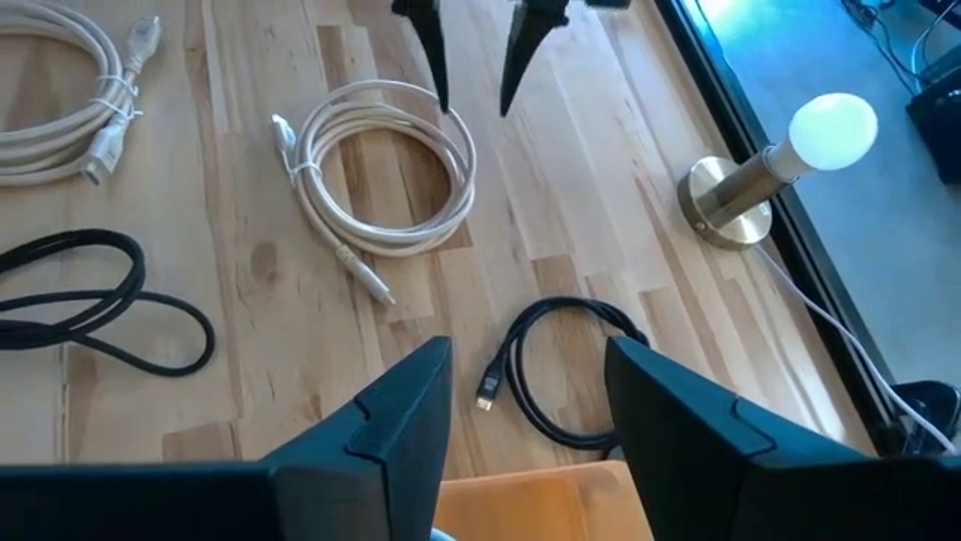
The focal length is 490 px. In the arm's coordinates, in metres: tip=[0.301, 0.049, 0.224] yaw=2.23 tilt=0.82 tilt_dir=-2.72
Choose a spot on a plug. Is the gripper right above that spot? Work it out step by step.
Plug: pixel (101, 158)
Where the gripper would land: (420, 447)
Error right in the picture ≈ -0.221 m
Error up in the picture ≈ 0.167 m
Picture right, in the arm's axes = (cos(yaw), sin(yaw)) = (cos(2.23), sin(2.23)) = (-0.612, 0.790)
Picture up, in the arm's axes = (-sin(yaw), cos(yaw)) = (-0.790, -0.612)
Move = error right × picture right + error up × picture up = -0.221 × (-0.612, 0.790) + 0.167 × (-0.790, -0.612) = (0.003, -0.277) m
New position = tip + move = (0.301, 0.049) + (0.003, -0.277) = (0.304, -0.228) m
Length of the move = √(0.003² + (-0.277)²) = 0.277 m
Lined up (within 0.02 m)? 0.277 ≥ 0.02, so no
